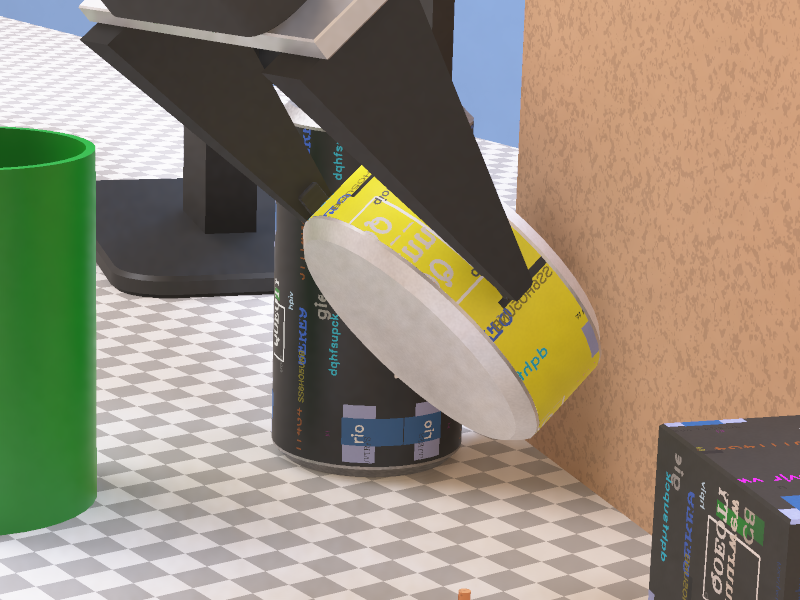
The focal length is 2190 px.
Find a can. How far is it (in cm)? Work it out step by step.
Pixel: (452, 312)
Edges: (342, 184), (565, 400)
Size in the image = sqrt((565 - 342)**2 + (400 - 184)**2) = 310 px
Physical size ~ 8.3 cm
Distance from the camera = focal length * physical size / size in the image = 2190 * 8.3 / 310 = 58.6 cm
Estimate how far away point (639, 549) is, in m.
0.68
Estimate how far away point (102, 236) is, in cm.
103.0
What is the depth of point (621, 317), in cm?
70.1
